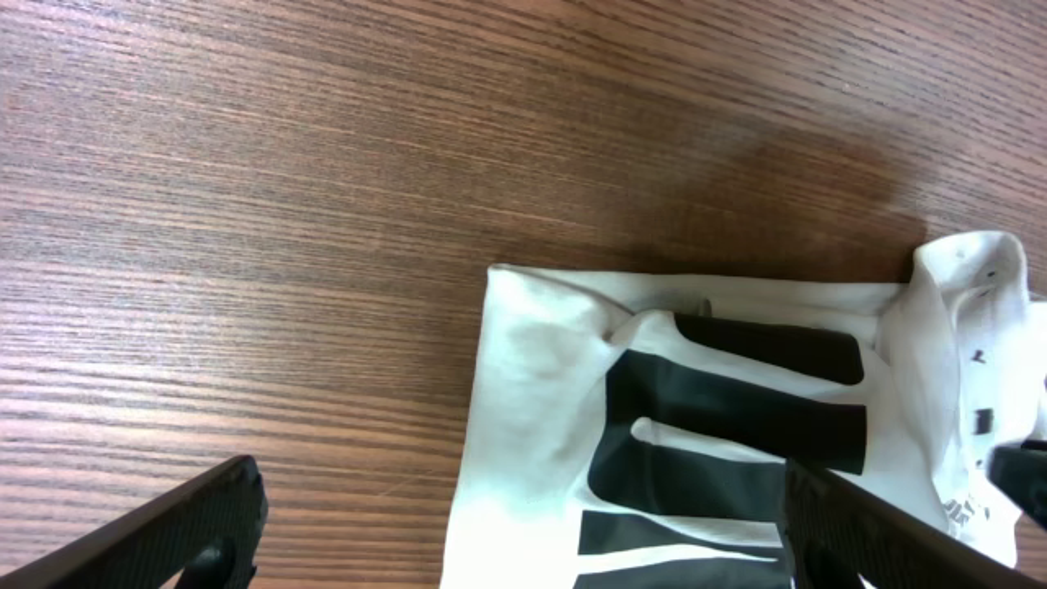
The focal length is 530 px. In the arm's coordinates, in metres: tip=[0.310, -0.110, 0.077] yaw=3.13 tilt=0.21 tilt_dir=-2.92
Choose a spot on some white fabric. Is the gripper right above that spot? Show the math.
White fabric: pixel (946, 329)
Going straight down, the gripper lands at: (465, 291)
Gap right in the picture ≈ 0.162 m
Gap up in the picture ≈ -0.012 m
Picture right, in the arm's axes = (cos(yaw), sin(yaw)) = (cos(3.13), sin(3.13)) = (-1.000, 0.012)
Picture up, in the arm's axes = (-sin(yaw), cos(yaw)) = (-0.012, -1.000)
Move = gap right · picture right + gap up · picture up = 0.162 · (-1.000, 0.012) + (-0.012) · (-0.012, -1.000) = (-0.162, 0.014) m
Goal = tip + move = (0.310, -0.110) + (-0.162, 0.014) = (0.148, -0.096) m
Distance to move = √((-0.162)² + 0.014²) = 0.163 m
Lined up (within 0.02 m)? 0.163 ≥ 0.02, so no
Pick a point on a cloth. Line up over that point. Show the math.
Cloth: pixel (663, 382)
Going straight down, the gripper lands at: (465, 291)
Gap right in the picture ≈ 0.057 m
Gap up in the picture ≈ -0.020 m
Picture right, in the arm's axes = (cos(yaw), sin(yaw)) = (cos(3.13), sin(3.13)) = (-1.000, 0.012)
Picture up, in the arm's axes = (-sin(yaw), cos(yaw)) = (-0.012, -1.000)
Move = gap right · picture right + gap up · picture up = 0.057 · (-1.000, 0.012) + (-0.020) · (-0.012, -1.000) = (-0.057, 0.021) m
Goal = tip + move = (0.310, -0.110) + (-0.057, 0.021) = (0.253, -0.089) m
Distance to move = √((-0.057)² + 0.021²) = 0.061 m
Lined up to begin with (within 0.02 m)? 0.061 ≥ 0.02, so no
